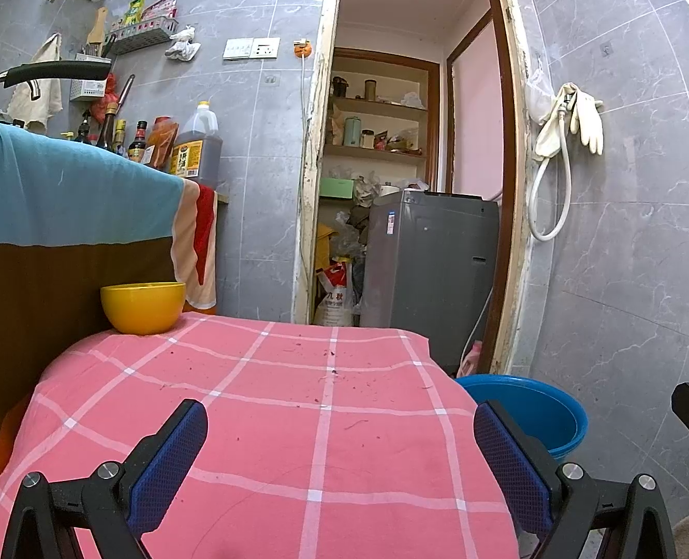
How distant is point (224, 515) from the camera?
0.452 ft

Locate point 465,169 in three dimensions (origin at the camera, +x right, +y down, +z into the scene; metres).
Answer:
(0.727, -0.675, 1.748)

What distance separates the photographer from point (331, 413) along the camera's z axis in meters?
0.254

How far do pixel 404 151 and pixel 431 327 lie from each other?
4.449 feet

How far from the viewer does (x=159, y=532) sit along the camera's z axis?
11.2cm

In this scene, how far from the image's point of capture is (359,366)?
14.75 inches

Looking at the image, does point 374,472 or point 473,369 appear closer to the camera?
point 374,472

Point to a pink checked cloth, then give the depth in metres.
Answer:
[252,428], 0.219 metres

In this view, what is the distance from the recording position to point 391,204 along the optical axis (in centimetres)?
136.5

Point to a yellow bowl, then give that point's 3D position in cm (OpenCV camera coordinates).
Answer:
(143, 307), at (-26.2, 3.1, 35.5)

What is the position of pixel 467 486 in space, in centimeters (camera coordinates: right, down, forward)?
(9.2, 14.8, 18.2)

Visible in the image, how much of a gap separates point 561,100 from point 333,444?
1.122 meters

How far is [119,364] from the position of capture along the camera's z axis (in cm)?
26.7

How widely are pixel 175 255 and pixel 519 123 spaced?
1135 mm

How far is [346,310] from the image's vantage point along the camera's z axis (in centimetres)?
184.4

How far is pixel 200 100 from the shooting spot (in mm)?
782

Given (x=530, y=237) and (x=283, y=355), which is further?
(x=530, y=237)

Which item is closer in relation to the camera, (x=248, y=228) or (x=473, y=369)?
(x=248, y=228)

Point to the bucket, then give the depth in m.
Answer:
[532,416], 0.481 m

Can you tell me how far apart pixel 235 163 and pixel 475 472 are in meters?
0.892
